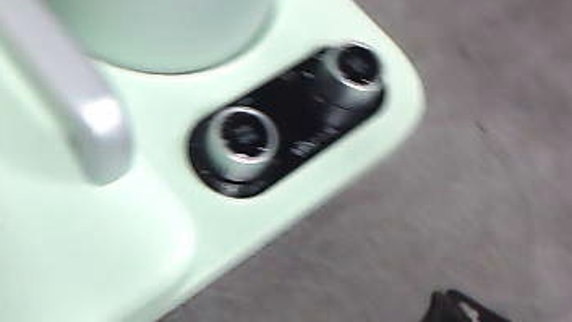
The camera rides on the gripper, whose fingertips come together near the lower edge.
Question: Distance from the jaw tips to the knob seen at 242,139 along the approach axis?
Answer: 23.3 cm

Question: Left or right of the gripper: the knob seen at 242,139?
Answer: right

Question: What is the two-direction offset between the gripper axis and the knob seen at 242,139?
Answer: right by 2.7 cm, down by 5.4 cm

